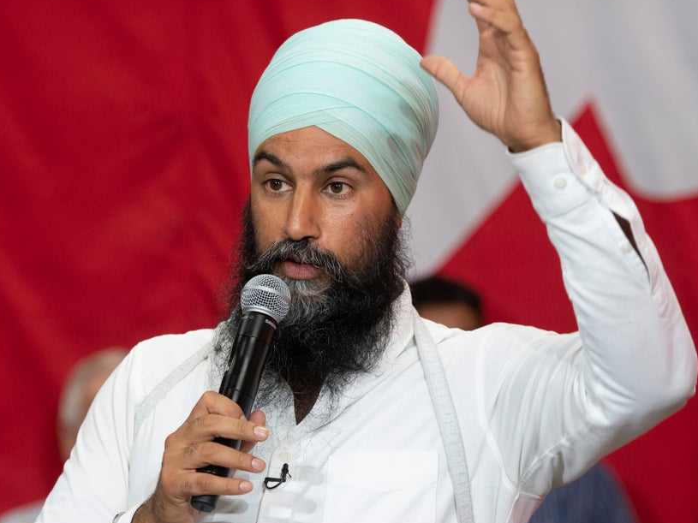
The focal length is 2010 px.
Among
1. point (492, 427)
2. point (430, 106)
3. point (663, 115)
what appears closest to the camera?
point (492, 427)

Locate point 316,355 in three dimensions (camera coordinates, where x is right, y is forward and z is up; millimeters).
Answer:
(-71, 4392, -206)

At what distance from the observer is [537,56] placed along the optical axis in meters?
3.34

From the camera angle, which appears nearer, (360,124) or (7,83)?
(360,124)

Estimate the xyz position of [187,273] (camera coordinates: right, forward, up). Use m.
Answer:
(-0.67, 8.29, -0.05)

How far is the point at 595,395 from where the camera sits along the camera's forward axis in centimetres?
335

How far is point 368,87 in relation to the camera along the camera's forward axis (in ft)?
15.2

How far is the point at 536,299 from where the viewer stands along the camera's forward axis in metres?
7.66

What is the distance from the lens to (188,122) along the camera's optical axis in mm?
8324

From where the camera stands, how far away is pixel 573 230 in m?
3.21

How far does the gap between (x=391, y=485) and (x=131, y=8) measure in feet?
15.3

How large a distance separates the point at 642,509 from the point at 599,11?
6.05 feet

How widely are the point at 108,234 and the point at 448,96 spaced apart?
4.92ft

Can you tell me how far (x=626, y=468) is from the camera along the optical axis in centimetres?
737

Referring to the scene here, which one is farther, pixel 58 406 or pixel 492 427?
pixel 58 406

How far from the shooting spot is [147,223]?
8.22 metres

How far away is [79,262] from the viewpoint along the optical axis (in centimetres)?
806

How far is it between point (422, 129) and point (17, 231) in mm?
3437

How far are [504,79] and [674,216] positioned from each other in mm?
4124

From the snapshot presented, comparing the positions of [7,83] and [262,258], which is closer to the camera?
[262,258]

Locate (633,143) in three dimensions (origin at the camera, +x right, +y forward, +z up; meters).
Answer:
(1.06, 7.51, 0.44)

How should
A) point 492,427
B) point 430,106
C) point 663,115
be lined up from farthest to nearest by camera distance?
point 663,115 → point 430,106 → point 492,427

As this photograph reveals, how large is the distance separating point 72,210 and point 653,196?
232cm
